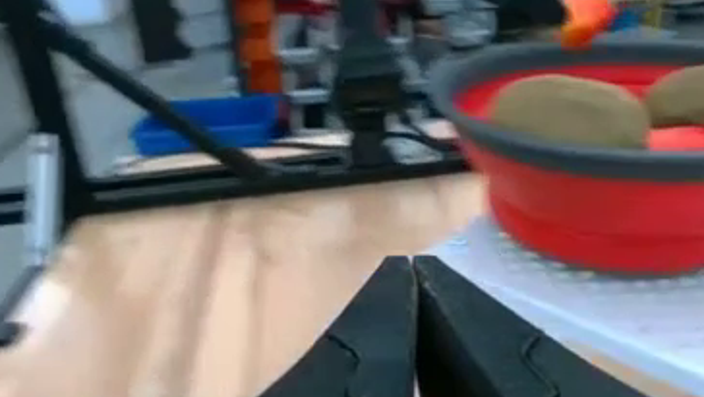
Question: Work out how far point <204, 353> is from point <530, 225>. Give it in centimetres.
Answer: Approximately 30.5 centimetres

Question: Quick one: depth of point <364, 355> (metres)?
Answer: Approximately 0.069 metres

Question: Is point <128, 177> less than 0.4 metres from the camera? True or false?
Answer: False

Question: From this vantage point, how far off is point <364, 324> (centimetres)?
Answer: Approximately 7.7 centimetres

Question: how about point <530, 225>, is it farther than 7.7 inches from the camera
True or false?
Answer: True

